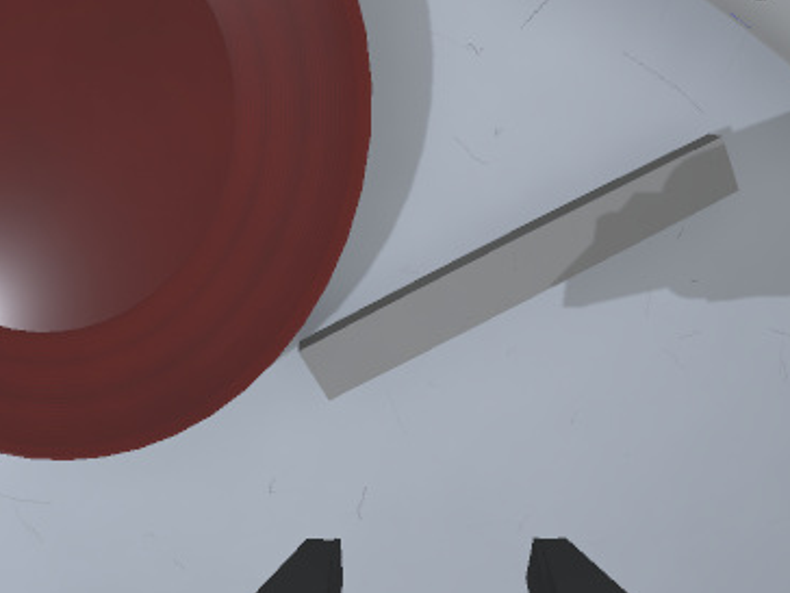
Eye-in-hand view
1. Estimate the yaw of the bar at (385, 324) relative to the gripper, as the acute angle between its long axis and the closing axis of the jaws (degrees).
28 degrees.
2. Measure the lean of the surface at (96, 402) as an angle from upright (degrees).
64 degrees.
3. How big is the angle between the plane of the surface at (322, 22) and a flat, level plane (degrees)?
28 degrees.
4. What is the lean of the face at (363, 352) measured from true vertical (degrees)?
90 degrees.
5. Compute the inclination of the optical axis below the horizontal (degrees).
71 degrees.
